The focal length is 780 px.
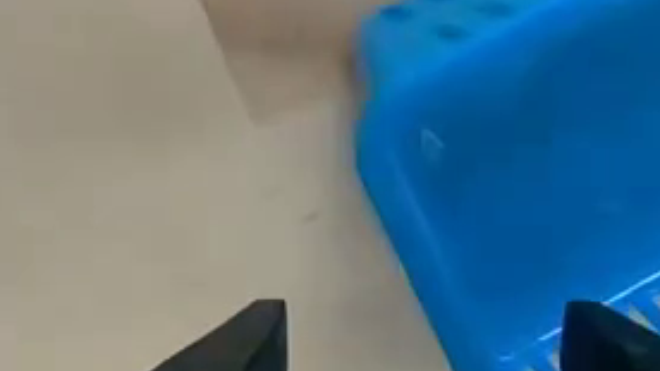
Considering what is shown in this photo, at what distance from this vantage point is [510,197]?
0.185 metres

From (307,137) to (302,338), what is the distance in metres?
0.057

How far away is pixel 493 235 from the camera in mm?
189

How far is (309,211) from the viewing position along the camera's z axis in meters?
0.183

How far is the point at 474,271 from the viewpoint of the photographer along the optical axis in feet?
0.634

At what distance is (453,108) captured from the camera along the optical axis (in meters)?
0.171

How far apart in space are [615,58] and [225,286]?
105mm

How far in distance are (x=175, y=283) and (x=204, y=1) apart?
0.067 m

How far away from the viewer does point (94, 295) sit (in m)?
0.180

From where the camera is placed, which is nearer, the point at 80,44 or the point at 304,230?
the point at 80,44

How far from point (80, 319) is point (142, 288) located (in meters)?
0.016

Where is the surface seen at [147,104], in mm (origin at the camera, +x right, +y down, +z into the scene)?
(-37, -17, 161)

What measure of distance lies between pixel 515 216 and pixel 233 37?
0.081 m

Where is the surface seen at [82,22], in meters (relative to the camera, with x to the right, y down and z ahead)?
(-0.047, -0.031, 0.150)

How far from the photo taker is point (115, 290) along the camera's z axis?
18.1 centimetres

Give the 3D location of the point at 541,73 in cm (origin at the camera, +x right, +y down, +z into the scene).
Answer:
(4.7, -2.5, 17.2)

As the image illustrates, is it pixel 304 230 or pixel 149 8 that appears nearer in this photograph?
pixel 149 8

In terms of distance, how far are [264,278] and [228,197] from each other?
2.5 cm

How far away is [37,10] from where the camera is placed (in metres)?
0.147

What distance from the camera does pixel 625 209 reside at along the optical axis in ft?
0.640
